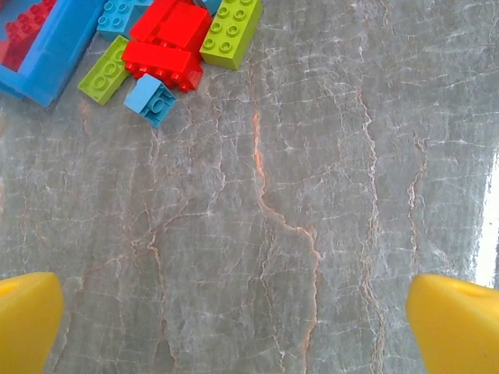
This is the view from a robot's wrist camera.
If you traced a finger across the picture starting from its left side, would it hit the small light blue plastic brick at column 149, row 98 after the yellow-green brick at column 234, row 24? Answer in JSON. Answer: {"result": "no"}
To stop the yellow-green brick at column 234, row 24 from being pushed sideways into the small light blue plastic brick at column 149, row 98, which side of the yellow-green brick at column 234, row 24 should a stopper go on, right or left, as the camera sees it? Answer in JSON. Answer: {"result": "left"}
